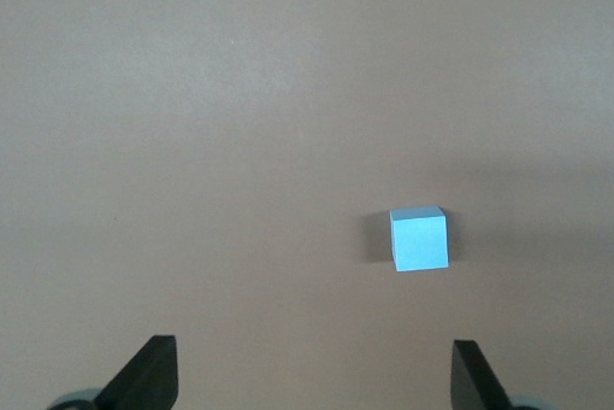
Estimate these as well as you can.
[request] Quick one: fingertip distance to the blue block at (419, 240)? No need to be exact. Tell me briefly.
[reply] The blue block at (419, 240) sits 39 centimetres from the gripper's fingertips.
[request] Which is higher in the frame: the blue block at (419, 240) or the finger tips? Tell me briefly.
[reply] The blue block at (419, 240) is higher in the frame.
